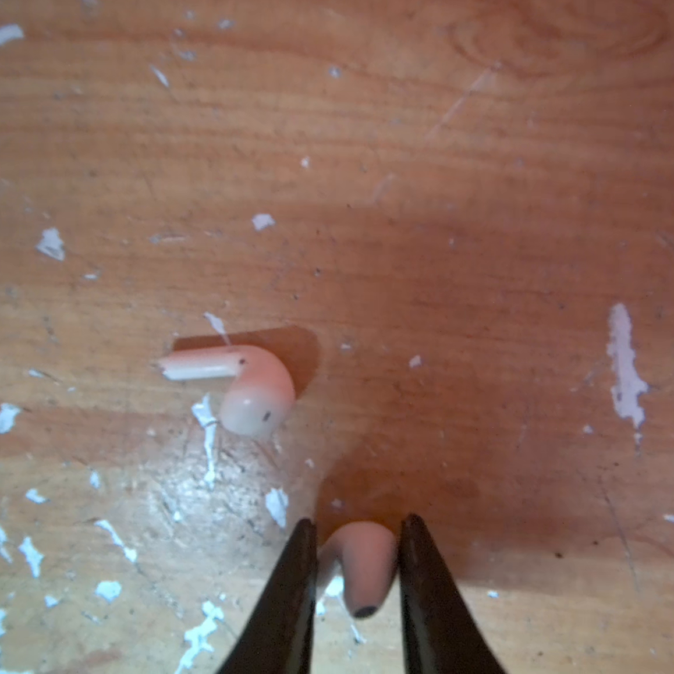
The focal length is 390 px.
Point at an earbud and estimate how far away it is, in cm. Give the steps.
Location: (359, 546)
Endpoints: (327, 540), (390, 587)
Apparent span = sqrt((390 - 327)^2 + (587 - 540)^2) = 79 px
True span: about 1.9 cm
Distance from the camera = focal length * true span / apparent span = 390 * 1.9 / 79 = 9.4 cm
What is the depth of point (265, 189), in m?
0.091
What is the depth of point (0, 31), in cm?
8.8
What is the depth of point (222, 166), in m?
0.091
